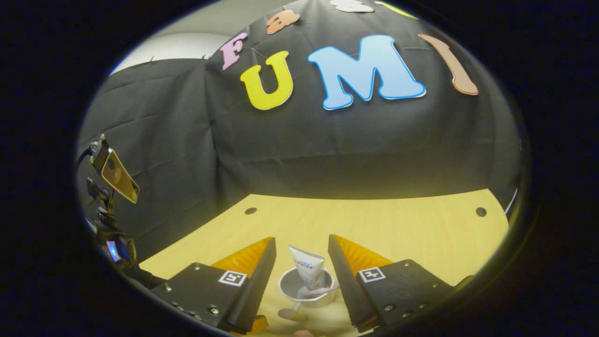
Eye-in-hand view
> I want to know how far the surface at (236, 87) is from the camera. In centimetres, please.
The depth of the surface at (236, 87) is 71.1cm.
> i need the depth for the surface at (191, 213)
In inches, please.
The range from the camera to the surface at (191, 213) is 28.5in.
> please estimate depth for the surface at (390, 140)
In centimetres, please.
The depth of the surface at (390, 140) is 40.9cm.
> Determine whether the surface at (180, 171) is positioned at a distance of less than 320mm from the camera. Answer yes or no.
No.
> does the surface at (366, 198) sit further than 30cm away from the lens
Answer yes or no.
Yes.
